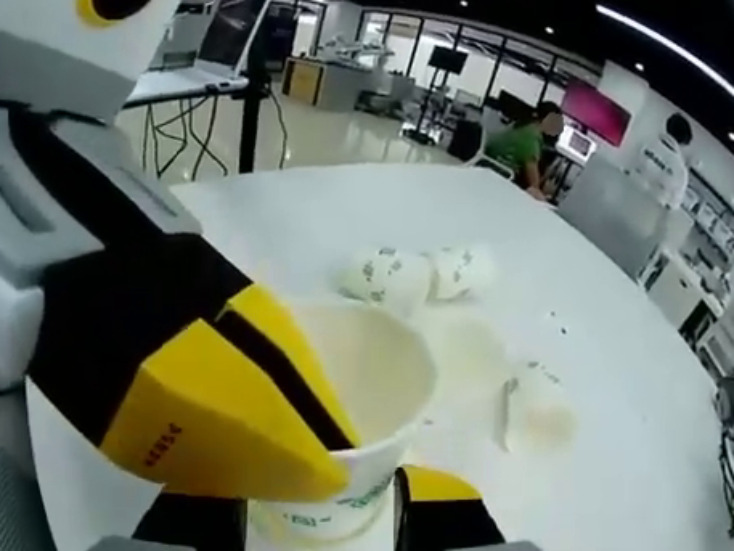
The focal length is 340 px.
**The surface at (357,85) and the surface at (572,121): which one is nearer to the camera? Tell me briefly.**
the surface at (572,121)

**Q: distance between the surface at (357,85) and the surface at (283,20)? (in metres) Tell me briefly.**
Straight line: 2.12 m.

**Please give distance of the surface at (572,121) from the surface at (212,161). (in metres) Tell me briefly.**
It's about 2.68 m.

